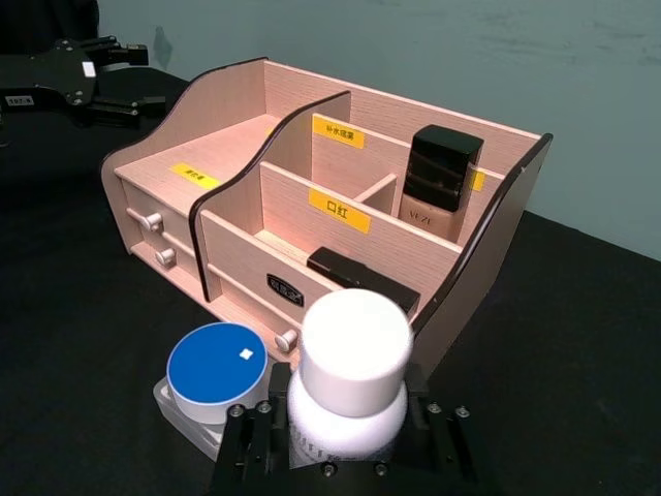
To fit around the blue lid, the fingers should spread 2.1 inches.
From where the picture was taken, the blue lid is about 8.6 inches away.
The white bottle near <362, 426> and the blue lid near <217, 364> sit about 4.6 inches from each other.
